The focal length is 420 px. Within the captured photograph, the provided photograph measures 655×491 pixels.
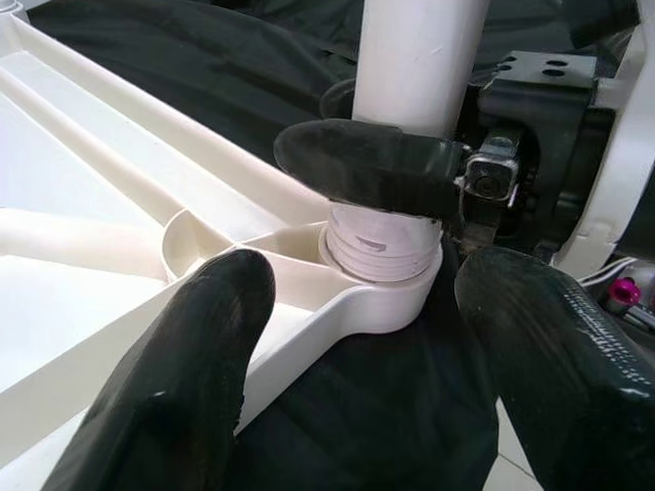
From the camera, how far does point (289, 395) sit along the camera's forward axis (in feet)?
0.481

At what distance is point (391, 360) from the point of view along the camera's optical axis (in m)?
0.160

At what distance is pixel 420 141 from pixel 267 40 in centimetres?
29.1

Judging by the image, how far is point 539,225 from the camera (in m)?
0.111

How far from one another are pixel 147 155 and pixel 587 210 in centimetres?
20.5

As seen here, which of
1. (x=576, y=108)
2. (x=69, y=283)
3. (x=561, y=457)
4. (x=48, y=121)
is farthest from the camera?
(x=48, y=121)

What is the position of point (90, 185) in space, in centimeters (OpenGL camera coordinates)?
(-12.1, 3.1, -20.9)

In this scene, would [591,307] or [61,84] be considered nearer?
[591,307]

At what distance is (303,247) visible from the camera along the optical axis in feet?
0.567

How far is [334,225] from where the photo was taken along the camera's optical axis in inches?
5.89

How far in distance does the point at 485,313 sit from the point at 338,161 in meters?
0.052

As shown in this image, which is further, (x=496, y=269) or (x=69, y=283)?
(x=69, y=283)

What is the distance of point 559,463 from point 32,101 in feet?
1.026

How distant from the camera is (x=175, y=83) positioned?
1.018 ft

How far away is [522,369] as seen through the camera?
7.0cm

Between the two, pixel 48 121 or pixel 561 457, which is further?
pixel 48 121

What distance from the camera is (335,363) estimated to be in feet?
0.520

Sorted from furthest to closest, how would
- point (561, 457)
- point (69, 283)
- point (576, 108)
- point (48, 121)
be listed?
point (48, 121), point (69, 283), point (576, 108), point (561, 457)

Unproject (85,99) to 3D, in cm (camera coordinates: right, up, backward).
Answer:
(-15.8, 9.5, -26.6)

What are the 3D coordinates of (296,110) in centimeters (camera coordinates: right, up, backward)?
(-2.4, 9.4, -28.8)

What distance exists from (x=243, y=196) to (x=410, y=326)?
0.102 metres

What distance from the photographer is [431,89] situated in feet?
0.375

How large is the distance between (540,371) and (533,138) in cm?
6.2
